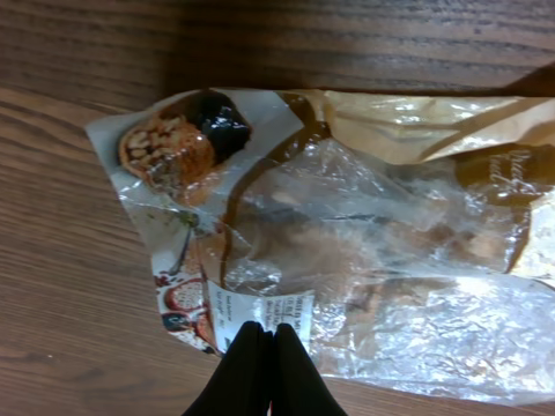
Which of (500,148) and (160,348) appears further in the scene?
(160,348)

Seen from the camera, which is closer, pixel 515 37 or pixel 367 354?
pixel 515 37

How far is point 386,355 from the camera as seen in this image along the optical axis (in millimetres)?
132

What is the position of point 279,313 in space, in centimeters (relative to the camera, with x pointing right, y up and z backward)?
(0.0, -3.6, -12.6)

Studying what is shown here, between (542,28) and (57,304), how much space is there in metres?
0.229

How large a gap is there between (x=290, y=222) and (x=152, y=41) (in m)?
0.072

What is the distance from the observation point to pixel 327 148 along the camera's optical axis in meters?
0.098

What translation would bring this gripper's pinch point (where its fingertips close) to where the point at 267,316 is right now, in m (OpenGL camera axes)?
(0.000, -0.003, -0.032)

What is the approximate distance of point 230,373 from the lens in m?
0.066

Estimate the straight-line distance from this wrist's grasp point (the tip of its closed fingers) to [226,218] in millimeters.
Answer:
36

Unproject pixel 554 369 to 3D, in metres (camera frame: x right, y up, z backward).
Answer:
(0.093, -0.054, -0.128)

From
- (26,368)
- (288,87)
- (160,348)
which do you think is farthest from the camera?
(26,368)

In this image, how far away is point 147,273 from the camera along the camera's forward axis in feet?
0.565

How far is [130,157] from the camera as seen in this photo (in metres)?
0.100

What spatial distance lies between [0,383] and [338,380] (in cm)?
21.9

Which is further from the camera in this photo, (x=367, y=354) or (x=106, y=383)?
(x=106, y=383)

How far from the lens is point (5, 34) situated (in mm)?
118

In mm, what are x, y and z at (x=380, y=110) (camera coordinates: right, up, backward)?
(30, 29, -112)

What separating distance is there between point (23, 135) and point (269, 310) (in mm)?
112

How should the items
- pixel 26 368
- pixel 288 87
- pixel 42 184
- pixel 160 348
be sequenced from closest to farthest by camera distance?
pixel 288 87 → pixel 42 184 → pixel 160 348 → pixel 26 368

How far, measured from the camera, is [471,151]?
10.3cm

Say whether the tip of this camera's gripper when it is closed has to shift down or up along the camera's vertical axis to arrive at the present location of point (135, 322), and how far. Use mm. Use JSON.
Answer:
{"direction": "down", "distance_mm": 26}

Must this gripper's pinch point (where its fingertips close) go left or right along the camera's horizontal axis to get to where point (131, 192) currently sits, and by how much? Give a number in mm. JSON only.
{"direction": "left", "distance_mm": 38}

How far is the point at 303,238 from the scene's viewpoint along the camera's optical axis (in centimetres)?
11.2

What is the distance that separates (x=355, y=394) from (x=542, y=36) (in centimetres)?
18.9

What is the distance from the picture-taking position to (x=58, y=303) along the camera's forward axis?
18.8 cm
